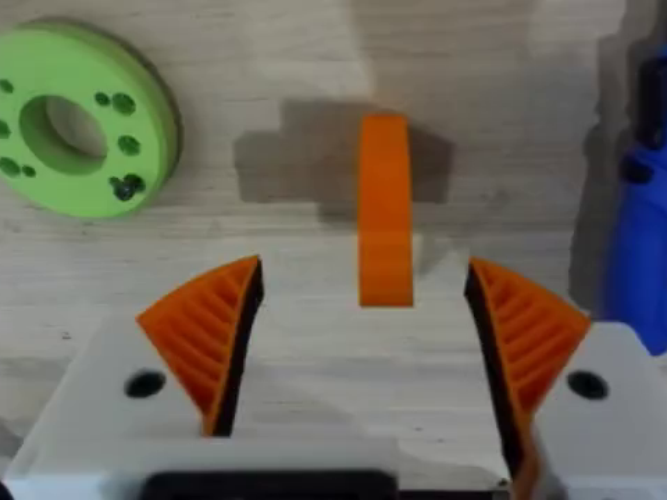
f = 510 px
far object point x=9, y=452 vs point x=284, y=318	point x=9, y=452
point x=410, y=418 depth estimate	0.357m
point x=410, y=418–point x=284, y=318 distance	0.123m
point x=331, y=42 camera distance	0.216m
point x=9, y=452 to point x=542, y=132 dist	0.455m
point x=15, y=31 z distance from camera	0.206m
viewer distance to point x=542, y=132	0.232m
